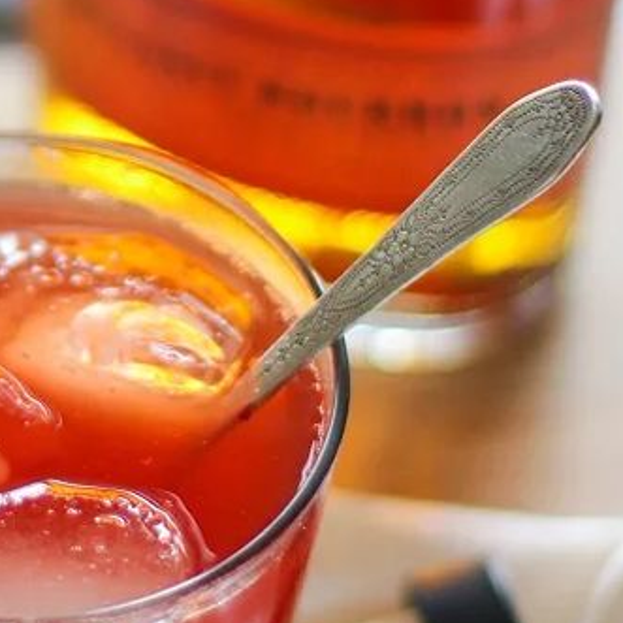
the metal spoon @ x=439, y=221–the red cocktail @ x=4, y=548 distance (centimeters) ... 7
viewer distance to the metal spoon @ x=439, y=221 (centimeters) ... 52
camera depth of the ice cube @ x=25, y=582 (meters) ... 0.51
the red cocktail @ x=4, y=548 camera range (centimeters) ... 52
